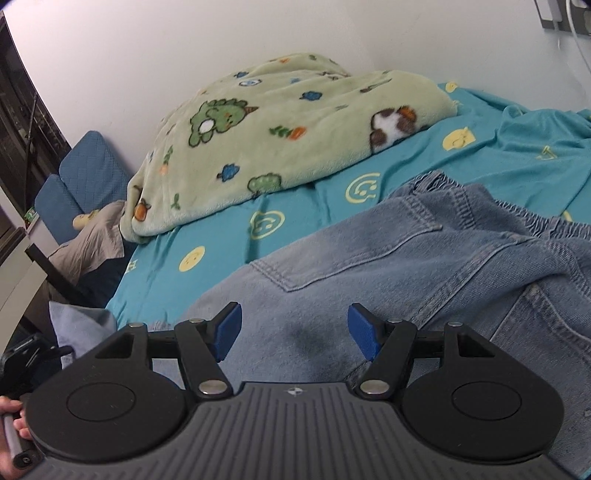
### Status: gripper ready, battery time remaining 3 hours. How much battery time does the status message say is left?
The status message says 3 hours of battery time are left.

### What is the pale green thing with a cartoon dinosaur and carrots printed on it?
A blanket.

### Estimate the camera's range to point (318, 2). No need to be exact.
I'd say 84 cm.

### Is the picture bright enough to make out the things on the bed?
Yes, it is well lit.

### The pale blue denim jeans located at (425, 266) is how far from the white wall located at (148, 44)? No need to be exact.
Around 131 cm, point to point.

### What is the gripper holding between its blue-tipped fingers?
Nothing, it is empty.

